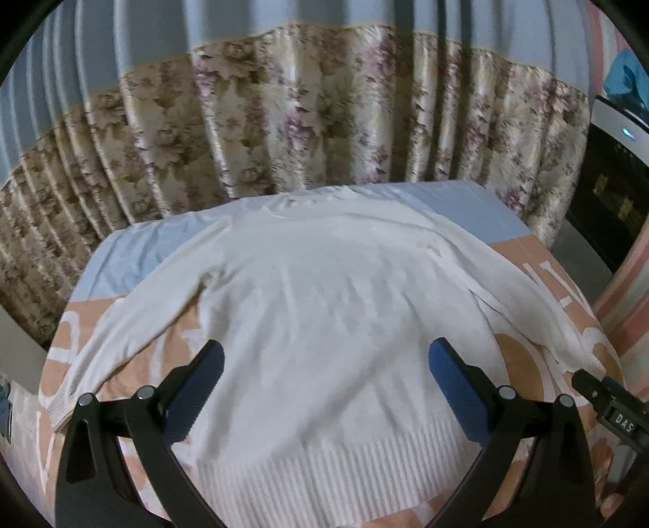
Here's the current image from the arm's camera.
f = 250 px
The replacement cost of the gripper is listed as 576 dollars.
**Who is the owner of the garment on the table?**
The photo cannot show its owner.

**How far does the white long-sleeved sweater near x=325, y=293 lie from the point of view of this shot? Answer in m. Reply in plain English.**
I'd estimate 0.324 m.

**What is the distance between the white long-sleeved sweater near x=325, y=293 and the floral curtain near x=325, y=114, measured point to point? Answer in m. Reply in plain English.**
~0.526 m

**How far does the floral curtain near x=325, y=114 lie from the point of view of this shot? Answer in m. Reply in plain English.**
0.595 m.

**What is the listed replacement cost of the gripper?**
The listed replacement cost is 576 dollars.

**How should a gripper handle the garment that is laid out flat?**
It should pinch the fabric gently and lift it slowly to avoid snagging or stretching the knit.

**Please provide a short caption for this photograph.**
White sweater spread before two grippers

